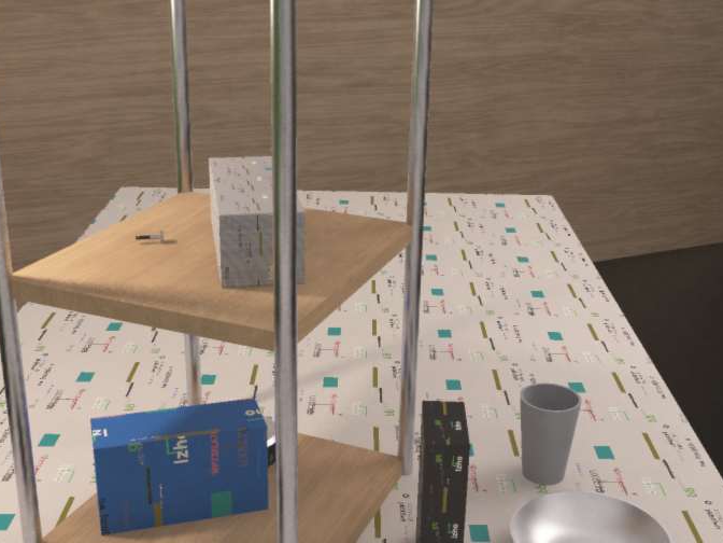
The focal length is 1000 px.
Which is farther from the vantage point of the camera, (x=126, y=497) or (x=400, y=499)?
(x=400, y=499)

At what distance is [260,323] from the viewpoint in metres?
0.785

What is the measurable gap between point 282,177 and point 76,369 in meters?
0.747

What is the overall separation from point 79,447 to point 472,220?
1.049 meters

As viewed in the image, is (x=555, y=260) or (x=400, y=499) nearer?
(x=400, y=499)

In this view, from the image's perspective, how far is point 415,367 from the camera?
108.2 cm

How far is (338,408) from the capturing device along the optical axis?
1.267m

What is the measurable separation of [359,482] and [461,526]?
7.26 inches

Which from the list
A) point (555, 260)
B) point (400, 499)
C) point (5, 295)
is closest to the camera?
point (5, 295)

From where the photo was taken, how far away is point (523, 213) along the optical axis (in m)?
2.049

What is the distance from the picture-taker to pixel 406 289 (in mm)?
1048

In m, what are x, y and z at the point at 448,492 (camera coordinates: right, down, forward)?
(0.079, 0.201, 0.908)

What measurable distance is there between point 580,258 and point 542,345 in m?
0.397

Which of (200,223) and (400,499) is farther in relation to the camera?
(400,499)

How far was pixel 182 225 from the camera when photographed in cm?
100.7

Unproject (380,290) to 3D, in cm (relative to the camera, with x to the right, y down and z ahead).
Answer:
(3.1, 3.1, 164.3)

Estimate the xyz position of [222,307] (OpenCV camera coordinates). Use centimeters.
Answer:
(-11.4, 2.9, 81.4)

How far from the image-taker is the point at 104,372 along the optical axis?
1.348 m

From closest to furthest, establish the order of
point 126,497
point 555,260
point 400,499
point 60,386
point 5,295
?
point 5,295 → point 126,497 → point 400,499 → point 60,386 → point 555,260

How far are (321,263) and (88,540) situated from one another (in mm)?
359

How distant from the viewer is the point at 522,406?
1.096 m

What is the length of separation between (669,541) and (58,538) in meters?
0.594

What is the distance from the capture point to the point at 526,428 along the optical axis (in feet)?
3.601
